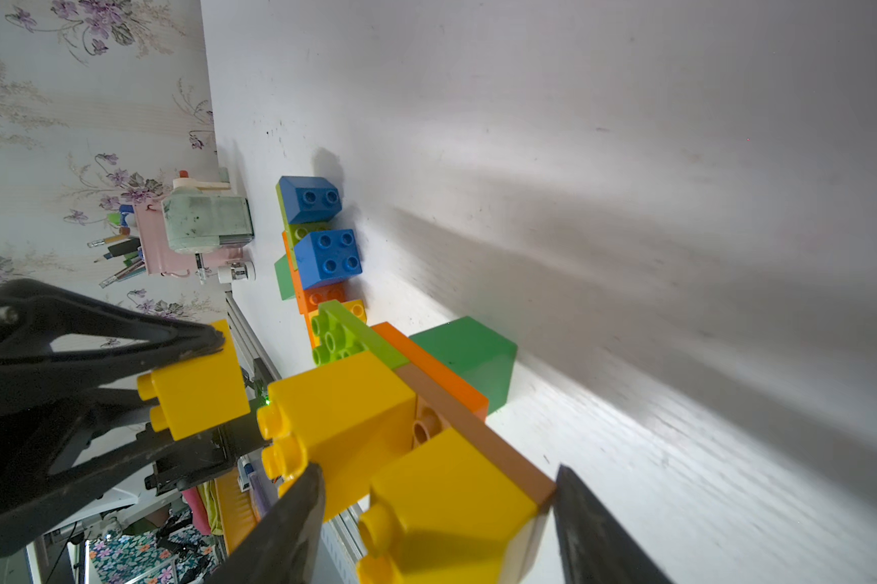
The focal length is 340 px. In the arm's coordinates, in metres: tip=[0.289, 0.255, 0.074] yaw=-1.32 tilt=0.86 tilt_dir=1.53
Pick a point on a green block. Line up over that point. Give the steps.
Green block: at (477, 354)
Where the gripper would land: (559, 395)
Offset right in the image ≈ -0.029 m
Offset up in the image ≈ 0.014 m
Image right, in the arm's axes = (cos(yaw), sin(yaw)) = (cos(-1.32), sin(-1.32)) = (0.248, -0.969)
Image up, in the arm's axes = (-sin(yaw), cos(yaw)) = (0.969, 0.248)
Move = offset right · image right + offset up · image up = -0.029 · (0.248, -0.969) + 0.014 · (0.969, 0.248) = (0.006, 0.032) m
New position = tip + move = (0.289, 0.255) + (0.006, 0.032) = (0.295, 0.287) m
Length of the move = √(0.006² + 0.032²) = 0.033 m
Already lined up (within 0.02 m)? 0.033 ≥ 0.02, so no
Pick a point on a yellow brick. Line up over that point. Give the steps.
Yellow brick: at (336, 419)
Where the gripper would land: (559, 395)
Offset right in the image ≈ -0.021 m
Offset up in the image ≈ 0.018 m, ignoring height (the point only appears below the landing spot because of the viewpoint)
Image right, in the arm's axes = (cos(yaw), sin(yaw)) = (cos(-1.32), sin(-1.32)) = (0.248, -0.969)
Image up, in the arm's axes = (-sin(yaw), cos(yaw)) = (0.969, 0.248)
Move = offset right · image right + offset up · image up = -0.021 · (0.248, -0.969) + 0.018 · (0.969, 0.248) = (0.012, 0.025) m
New position = tip + move = (0.289, 0.255) + (0.012, 0.025) = (0.301, 0.280) m
Length of the move = √(0.012² + 0.025²) = 0.028 m
Already lined up (within 0.02 m)? 0.028 ≥ 0.02, so no
